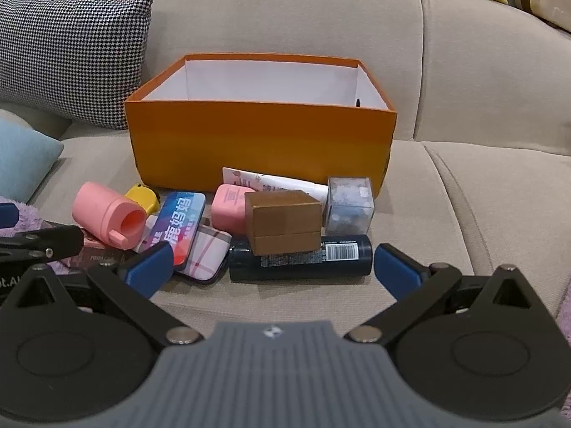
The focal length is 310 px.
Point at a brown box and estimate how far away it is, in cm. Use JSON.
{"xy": [283, 222], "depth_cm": 24.8}
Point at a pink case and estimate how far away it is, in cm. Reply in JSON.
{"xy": [108, 214], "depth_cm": 25.6}
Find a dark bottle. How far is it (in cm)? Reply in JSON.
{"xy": [343, 255], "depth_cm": 27.4}
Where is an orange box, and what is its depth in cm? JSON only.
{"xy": [283, 115], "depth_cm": 29.5}
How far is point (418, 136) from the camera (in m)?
0.542
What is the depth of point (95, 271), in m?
0.079
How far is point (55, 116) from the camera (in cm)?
50.6
